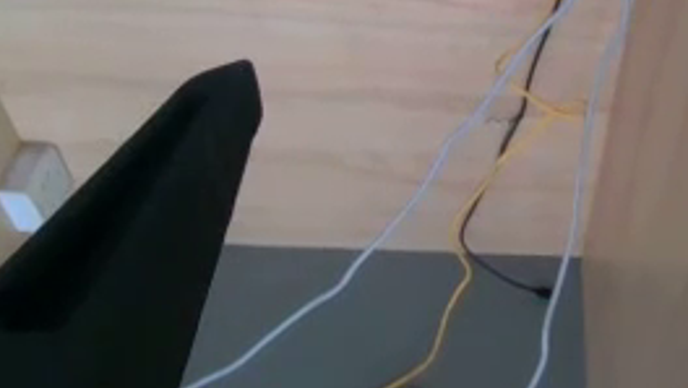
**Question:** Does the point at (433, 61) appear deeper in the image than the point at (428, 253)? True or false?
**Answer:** False

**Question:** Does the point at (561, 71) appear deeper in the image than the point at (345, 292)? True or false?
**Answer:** False

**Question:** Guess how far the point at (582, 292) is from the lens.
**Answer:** 119.2 cm

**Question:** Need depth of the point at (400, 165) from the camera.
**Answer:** 115.8 cm

